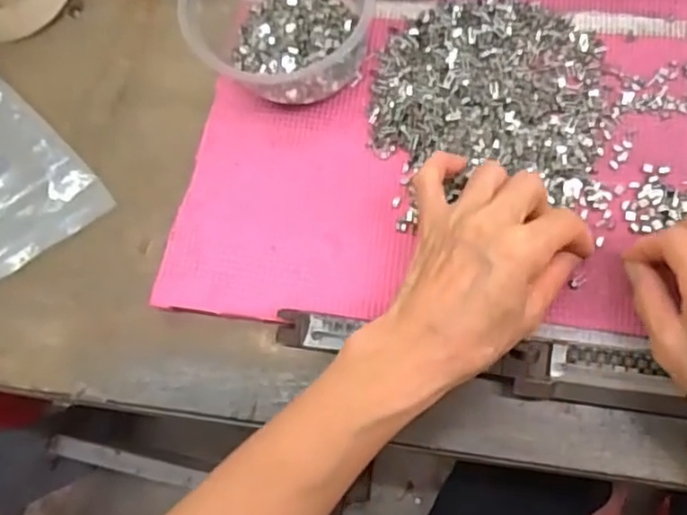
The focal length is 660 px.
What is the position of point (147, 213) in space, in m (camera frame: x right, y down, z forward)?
(-0.121, -0.029, 0.458)

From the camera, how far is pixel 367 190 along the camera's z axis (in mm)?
423

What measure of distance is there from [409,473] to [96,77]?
2.502 feet

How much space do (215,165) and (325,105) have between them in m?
0.08

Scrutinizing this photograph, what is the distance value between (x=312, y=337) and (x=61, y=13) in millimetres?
311

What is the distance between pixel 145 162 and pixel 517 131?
0.24 m

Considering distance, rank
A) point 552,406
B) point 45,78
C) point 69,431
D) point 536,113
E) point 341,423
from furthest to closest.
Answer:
point 69,431 → point 45,78 → point 536,113 → point 552,406 → point 341,423

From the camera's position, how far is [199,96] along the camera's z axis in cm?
48.0

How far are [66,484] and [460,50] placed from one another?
3.037 ft

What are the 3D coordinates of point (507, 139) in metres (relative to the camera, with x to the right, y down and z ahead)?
(0.102, -0.073, 0.397)

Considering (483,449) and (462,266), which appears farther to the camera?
(483,449)

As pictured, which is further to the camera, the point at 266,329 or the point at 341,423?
the point at 266,329

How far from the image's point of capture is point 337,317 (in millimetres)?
393

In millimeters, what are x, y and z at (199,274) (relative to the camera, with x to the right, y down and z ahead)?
(-83, 10, 424)

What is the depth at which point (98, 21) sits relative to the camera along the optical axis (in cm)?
51.7

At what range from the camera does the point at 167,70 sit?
0.49 metres

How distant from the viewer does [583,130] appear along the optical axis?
40.0cm

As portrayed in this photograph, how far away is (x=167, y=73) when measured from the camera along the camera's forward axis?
490 mm

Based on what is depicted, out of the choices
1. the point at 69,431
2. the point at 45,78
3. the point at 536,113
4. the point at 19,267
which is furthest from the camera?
the point at 69,431

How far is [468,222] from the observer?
12.81 inches

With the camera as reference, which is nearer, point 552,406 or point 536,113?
point 552,406

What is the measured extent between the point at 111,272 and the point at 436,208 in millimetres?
216

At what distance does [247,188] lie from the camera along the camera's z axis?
0.44 meters
